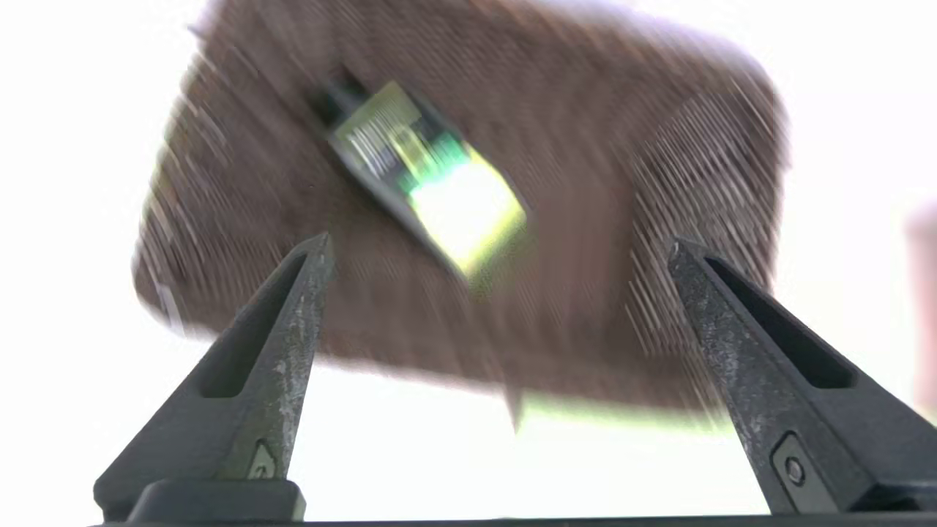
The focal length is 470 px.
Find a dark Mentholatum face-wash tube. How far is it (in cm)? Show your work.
Location: (414, 163)
Edges: (382, 203), (453, 130)
Span in pixels = sqrt((453 - 382)^2 + (203 - 130)^2) = 102 px
True span: about 6.1 cm
Distance from the camera = focal length * true span / span in pixels = 470 * 6.1 / 102 = 28.1 cm
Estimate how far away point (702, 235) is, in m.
0.28
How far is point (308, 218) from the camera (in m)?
0.30
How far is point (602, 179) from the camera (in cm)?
33.5
